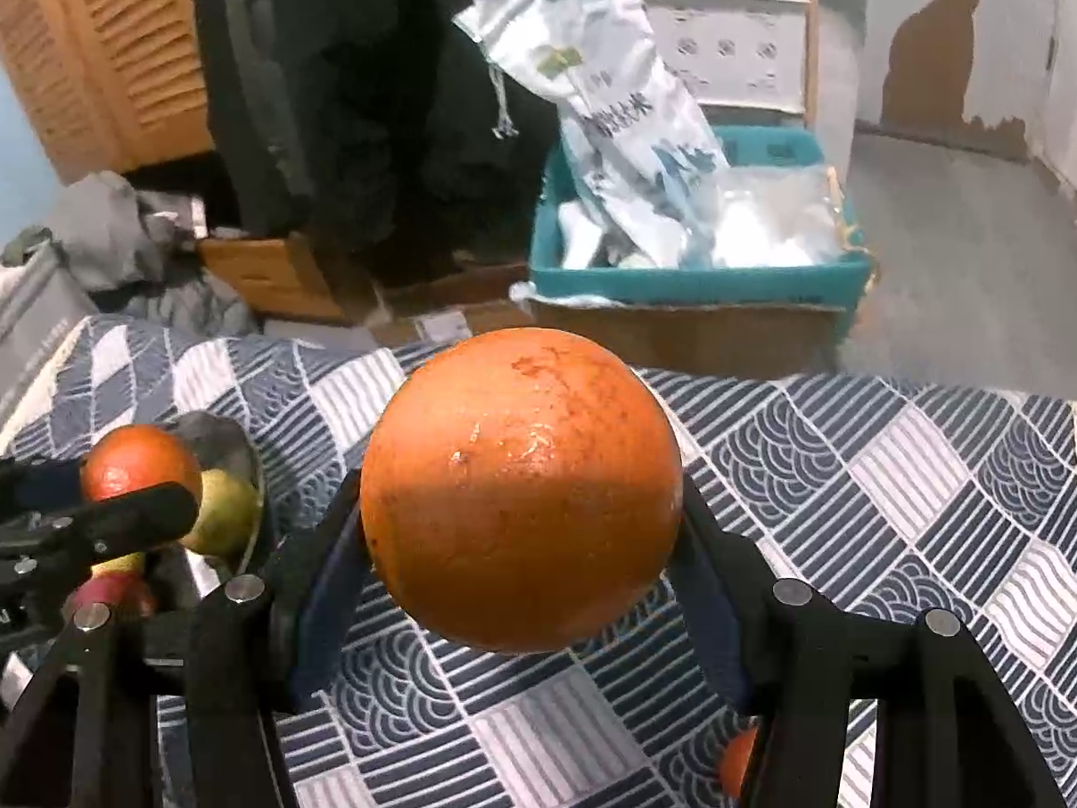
After a vertical flip of this frame, where would the teal bin near (834, 284) appear: right or left?
Right.

If the photo were flipped vertically, which side would the teal bin near (834, 284) be on, left or right?
Right.

